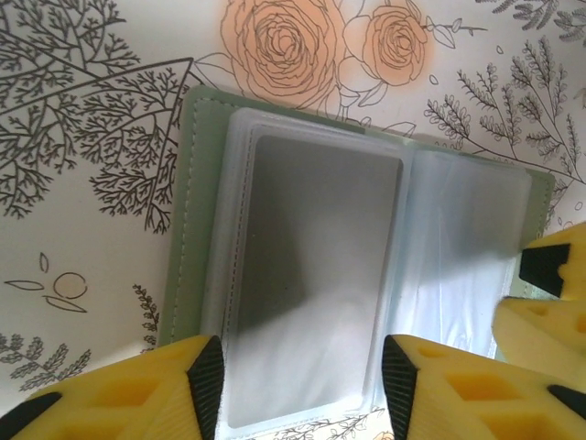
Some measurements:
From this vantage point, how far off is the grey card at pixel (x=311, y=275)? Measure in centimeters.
11
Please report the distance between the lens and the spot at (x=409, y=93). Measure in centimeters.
13
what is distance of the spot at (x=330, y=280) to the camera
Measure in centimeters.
12
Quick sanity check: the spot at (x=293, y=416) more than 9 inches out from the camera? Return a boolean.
false
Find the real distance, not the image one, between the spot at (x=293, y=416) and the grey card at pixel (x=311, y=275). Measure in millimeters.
51
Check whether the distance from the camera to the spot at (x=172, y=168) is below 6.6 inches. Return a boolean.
true
